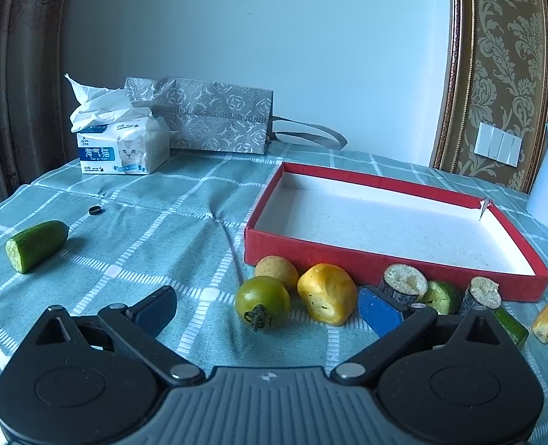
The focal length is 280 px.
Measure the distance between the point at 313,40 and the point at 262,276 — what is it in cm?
68.5

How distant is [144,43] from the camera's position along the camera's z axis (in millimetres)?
668

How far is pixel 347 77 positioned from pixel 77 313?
0.745 meters

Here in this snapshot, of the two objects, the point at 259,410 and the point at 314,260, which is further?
the point at 314,260

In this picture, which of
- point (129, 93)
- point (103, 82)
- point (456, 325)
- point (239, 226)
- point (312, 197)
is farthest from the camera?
point (103, 82)

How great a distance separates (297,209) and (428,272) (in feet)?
0.548

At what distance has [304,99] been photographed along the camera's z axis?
2.298 ft

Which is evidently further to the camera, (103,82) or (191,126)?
(103,82)

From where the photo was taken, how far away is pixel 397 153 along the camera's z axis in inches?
28.44

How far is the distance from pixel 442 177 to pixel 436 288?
449 millimetres

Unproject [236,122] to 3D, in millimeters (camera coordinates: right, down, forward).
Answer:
(-66, -177, 474)

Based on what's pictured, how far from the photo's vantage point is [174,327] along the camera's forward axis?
16.5 centimetres

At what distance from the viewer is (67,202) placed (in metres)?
0.285

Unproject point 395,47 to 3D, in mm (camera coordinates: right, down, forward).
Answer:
(321, -457, 589)

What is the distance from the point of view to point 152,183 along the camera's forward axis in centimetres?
35.4

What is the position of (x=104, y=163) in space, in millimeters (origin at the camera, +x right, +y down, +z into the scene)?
(-255, -89, 366)

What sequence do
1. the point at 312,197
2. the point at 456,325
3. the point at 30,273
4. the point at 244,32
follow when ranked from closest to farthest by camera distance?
the point at 456,325 < the point at 30,273 < the point at 312,197 < the point at 244,32

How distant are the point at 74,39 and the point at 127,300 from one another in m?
1.042

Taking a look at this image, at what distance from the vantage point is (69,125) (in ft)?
2.602

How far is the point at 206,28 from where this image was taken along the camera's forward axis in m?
0.639

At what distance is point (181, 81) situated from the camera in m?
0.441

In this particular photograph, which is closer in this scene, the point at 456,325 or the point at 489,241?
the point at 456,325

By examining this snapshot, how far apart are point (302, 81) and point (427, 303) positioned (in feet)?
2.168
